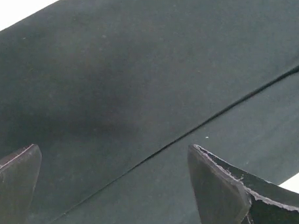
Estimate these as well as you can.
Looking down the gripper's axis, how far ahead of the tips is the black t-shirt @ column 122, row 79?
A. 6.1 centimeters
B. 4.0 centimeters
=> A
